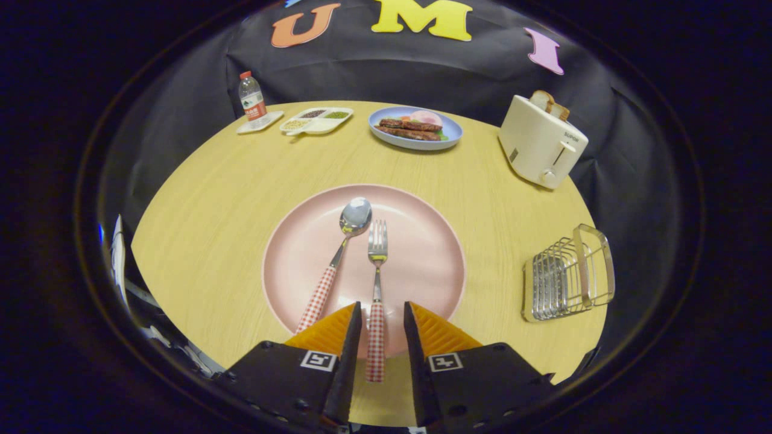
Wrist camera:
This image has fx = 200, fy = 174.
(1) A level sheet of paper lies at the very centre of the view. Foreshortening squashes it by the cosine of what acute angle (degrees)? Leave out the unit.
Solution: 35
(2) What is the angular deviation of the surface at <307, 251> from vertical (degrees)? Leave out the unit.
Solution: 87
